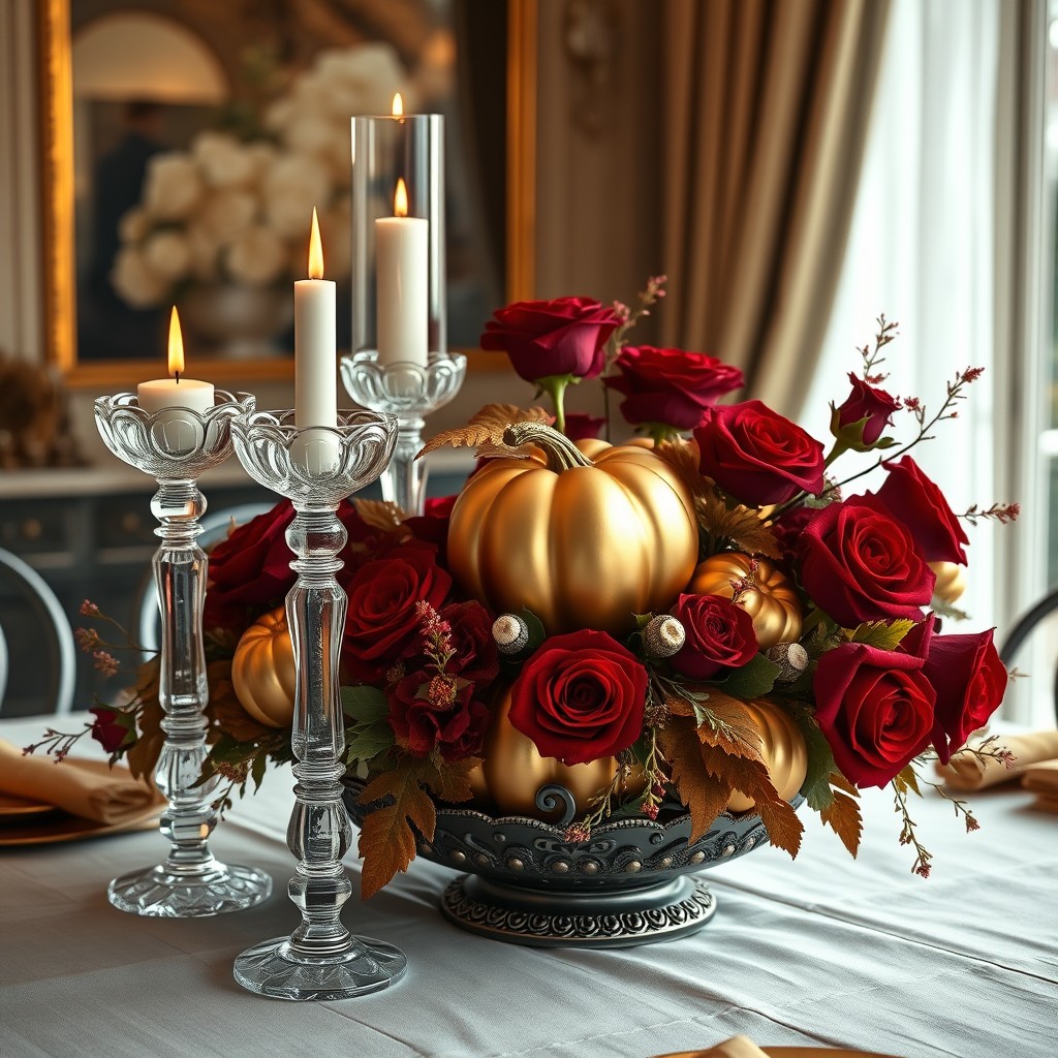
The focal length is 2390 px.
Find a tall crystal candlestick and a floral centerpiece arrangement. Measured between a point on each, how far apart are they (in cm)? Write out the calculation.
Tall crystal candlestick: pixel (316, 712), depth ≈ 143.7 cm
Floral centerpiece arrangement: pixel (623, 611), depth ≈ 148.0 cm
Gap in the image plane ≈ 19.6 cm
Depth gap = 148.0 - 143.7 = 4.3 cm
Total distance = √(gap in the image plane² + depth gap²) = √(19.6² + 4.3²) = 20.1 cm
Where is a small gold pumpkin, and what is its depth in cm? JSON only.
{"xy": [533, 770], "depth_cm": 145.0}
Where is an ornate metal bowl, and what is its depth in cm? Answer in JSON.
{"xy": [577, 873], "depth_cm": 148.4}
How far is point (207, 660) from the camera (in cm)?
163.7
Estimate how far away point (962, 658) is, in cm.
148.0
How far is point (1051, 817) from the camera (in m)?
1.832
